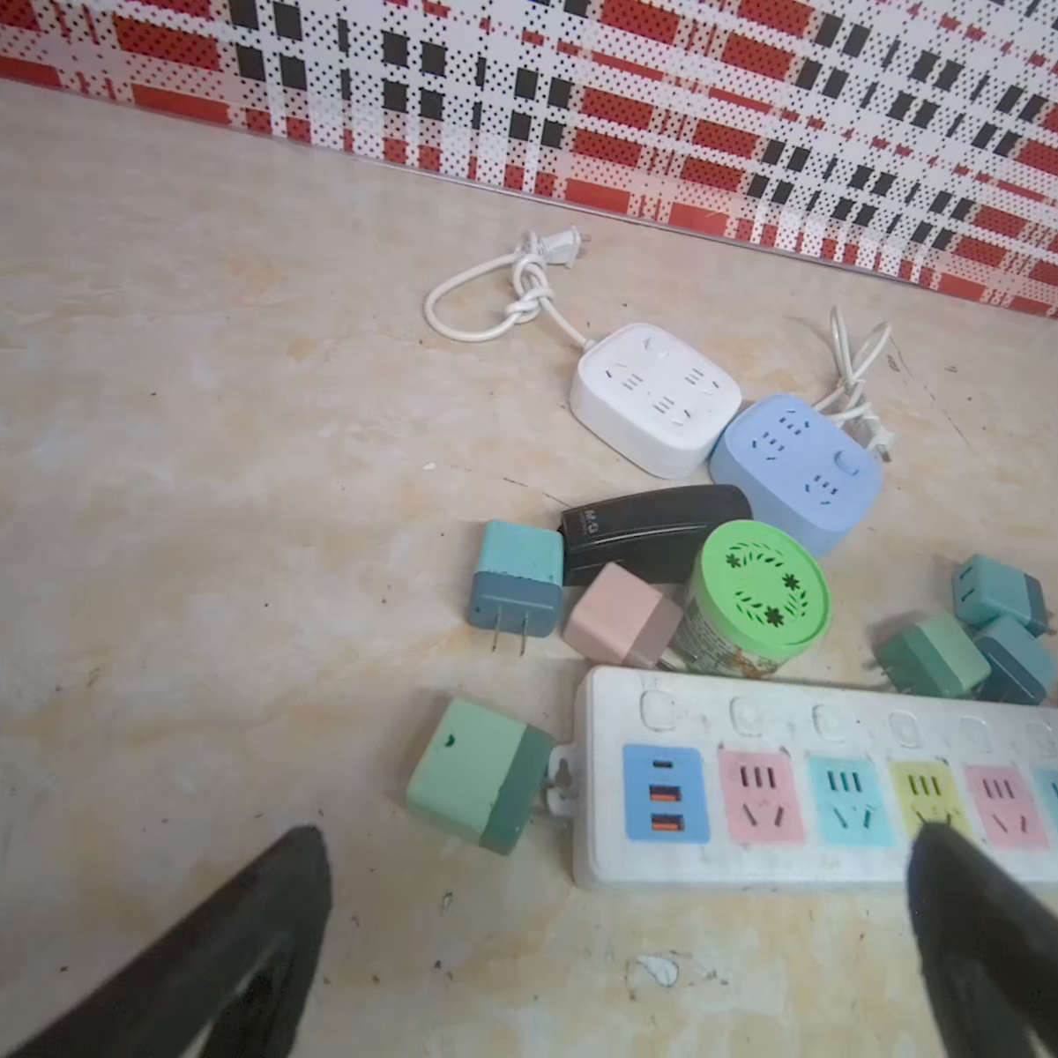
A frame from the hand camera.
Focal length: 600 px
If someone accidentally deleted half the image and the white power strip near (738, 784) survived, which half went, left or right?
left
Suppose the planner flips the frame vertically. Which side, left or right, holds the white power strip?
right
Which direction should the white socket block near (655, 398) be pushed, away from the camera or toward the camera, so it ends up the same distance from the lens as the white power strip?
toward the camera
